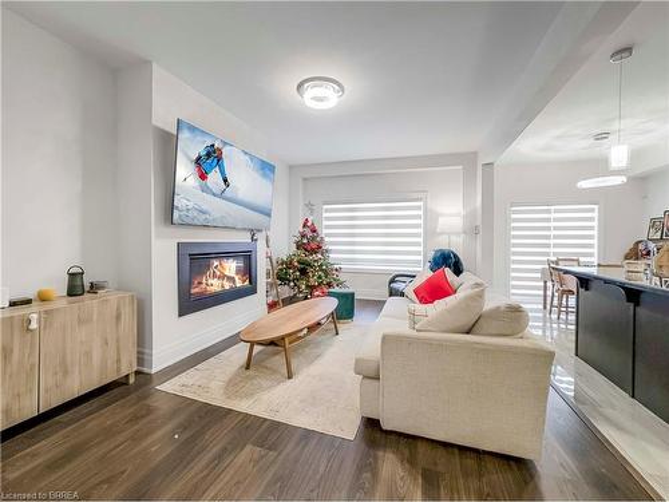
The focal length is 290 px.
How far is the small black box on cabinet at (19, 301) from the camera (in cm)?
191.7
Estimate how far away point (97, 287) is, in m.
2.38
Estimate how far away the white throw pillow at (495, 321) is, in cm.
167.1
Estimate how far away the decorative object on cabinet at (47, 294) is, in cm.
207.0
